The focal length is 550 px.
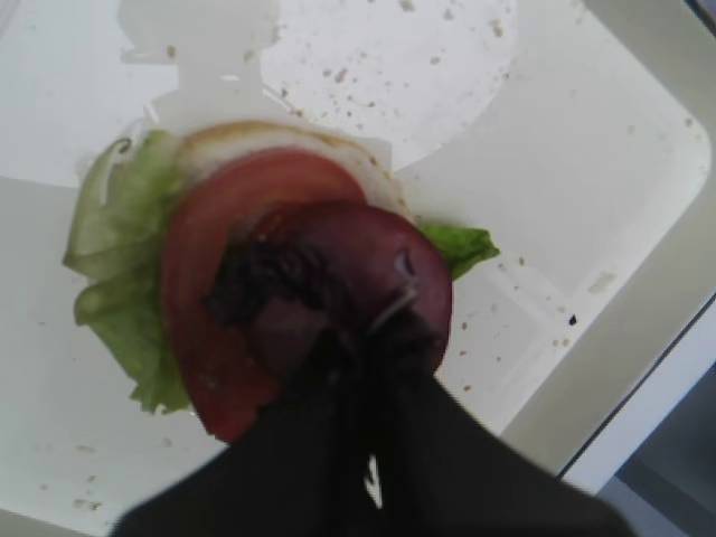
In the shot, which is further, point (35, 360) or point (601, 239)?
point (601, 239)

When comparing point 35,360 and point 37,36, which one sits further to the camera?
point 35,360

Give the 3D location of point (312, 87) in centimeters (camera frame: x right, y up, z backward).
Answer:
(-1.3, 4.3, -15.2)

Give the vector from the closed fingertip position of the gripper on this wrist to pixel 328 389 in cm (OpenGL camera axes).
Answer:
(-0.6, 0.4, 3.1)

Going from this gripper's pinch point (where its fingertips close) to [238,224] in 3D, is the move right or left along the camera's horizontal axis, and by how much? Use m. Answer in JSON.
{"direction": "left", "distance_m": 0.030}

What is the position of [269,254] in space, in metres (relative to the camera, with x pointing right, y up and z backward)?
(-0.020, -0.003, -0.120)

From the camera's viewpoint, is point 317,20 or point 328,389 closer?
point 328,389

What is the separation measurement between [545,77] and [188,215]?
0.11m

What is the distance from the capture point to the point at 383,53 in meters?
0.15

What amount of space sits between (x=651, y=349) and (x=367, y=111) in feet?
0.41

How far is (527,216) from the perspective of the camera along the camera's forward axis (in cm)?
18.3

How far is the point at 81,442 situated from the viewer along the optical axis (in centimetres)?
17.6

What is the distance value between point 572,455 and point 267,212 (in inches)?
5.58

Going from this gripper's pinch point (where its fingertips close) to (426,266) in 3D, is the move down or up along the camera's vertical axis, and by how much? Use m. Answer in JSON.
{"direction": "up", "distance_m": 0.022}

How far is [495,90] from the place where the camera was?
0.540 ft

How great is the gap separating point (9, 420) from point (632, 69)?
22.0 centimetres

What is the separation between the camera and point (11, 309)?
15.6 centimetres

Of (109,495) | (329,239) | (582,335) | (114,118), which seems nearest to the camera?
(329,239)

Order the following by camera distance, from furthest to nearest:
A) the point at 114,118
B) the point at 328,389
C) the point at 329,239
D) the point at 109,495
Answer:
the point at 109,495, the point at 114,118, the point at 329,239, the point at 328,389

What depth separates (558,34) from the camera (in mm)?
163

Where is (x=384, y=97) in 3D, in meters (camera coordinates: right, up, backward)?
(0.007, 0.042, -0.158)

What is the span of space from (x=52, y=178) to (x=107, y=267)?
0.111 ft

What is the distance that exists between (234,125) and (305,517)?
0.369 feet

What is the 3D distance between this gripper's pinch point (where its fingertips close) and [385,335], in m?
0.01

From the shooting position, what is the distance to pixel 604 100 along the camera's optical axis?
0.17 m

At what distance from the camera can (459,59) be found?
6.25 inches

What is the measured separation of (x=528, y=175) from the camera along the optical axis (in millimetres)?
177
